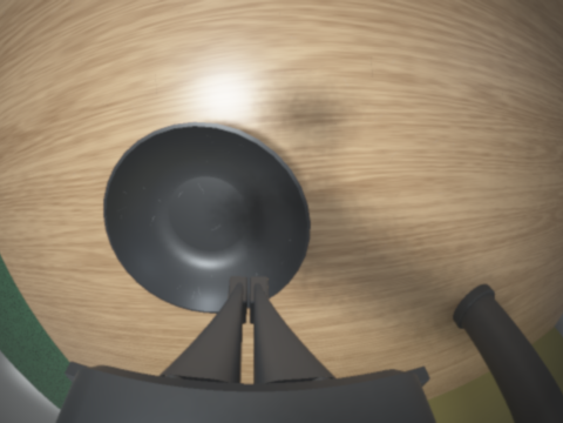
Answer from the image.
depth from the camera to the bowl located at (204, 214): 237 mm
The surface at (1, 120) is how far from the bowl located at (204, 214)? 307 mm
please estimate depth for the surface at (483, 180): 254 mm
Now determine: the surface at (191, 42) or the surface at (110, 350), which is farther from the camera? the surface at (110, 350)
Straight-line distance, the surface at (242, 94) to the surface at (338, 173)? 113 mm
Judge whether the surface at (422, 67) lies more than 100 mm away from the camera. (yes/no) yes
